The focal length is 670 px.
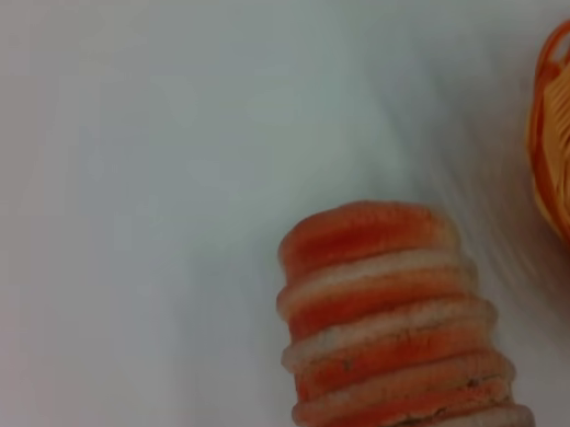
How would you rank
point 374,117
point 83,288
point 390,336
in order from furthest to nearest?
point 374,117
point 83,288
point 390,336

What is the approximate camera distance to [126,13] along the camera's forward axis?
10.12 inches

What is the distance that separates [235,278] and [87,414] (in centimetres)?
6.3

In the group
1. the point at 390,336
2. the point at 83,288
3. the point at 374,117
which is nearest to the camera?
the point at 390,336

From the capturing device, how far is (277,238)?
0.238 metres

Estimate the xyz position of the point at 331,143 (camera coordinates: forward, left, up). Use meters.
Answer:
(0.254, -0.018, 0.027)

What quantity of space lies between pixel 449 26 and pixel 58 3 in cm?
15.7

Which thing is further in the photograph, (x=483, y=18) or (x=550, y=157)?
(x=483, y=18)

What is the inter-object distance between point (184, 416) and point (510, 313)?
120mm

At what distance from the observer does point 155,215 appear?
23.4 cm

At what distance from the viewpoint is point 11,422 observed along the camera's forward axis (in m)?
0.206

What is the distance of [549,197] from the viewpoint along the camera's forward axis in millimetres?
220

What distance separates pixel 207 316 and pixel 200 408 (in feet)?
0.097

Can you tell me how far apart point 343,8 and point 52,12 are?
0.375 ft

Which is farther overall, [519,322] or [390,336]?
[519,322]

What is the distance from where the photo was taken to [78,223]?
0.228m

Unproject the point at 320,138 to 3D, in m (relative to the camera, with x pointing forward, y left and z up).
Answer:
(0.254, -0.014, 0.029)

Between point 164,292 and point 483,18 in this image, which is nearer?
point 164,292

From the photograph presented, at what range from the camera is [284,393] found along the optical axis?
0.222 meters

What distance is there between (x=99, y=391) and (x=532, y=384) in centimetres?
14.6

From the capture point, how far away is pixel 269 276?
0.234m

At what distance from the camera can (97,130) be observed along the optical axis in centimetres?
24.0

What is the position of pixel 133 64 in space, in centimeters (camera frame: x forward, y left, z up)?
(25.1, 5.7, 5.6)
